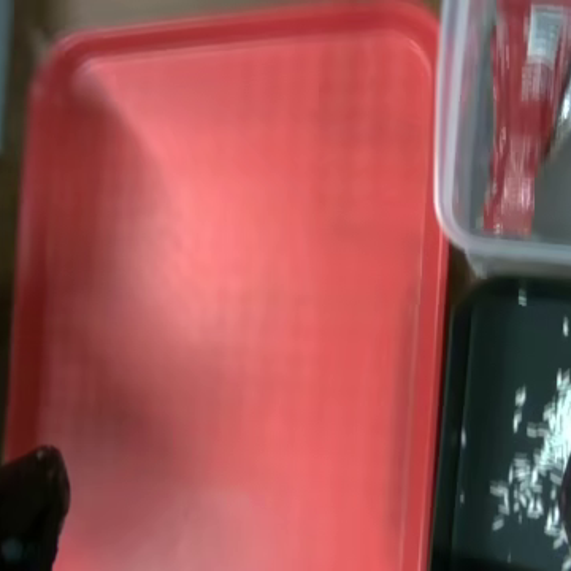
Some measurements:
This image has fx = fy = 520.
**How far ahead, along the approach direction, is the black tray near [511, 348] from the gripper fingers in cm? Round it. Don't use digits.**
seventeen centimetres

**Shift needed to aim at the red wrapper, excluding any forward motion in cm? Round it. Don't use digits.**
twelve centimetres right; eight centimetres up

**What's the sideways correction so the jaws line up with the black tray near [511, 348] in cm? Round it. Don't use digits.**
eleven centimetres right

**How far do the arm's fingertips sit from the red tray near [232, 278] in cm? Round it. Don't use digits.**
twenty-five centimetres

